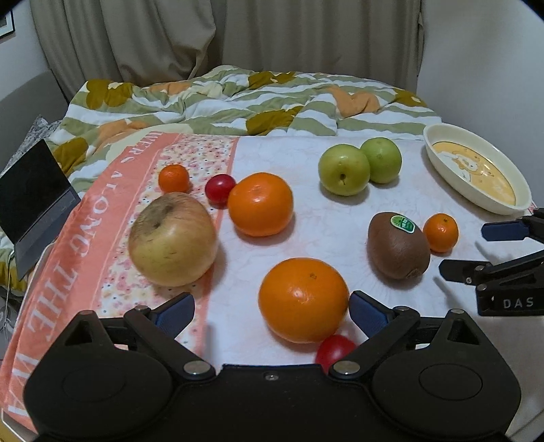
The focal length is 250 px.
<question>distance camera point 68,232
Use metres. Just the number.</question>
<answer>0.210</answer>
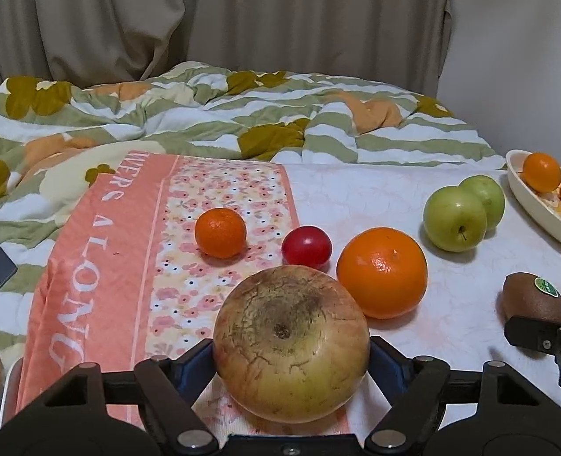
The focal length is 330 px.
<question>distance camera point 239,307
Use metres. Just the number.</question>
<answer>0.133</answer>
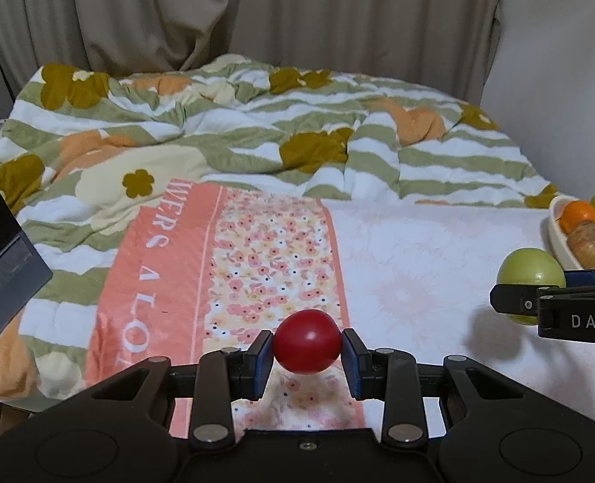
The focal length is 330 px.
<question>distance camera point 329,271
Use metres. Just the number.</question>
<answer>0.277</answer>
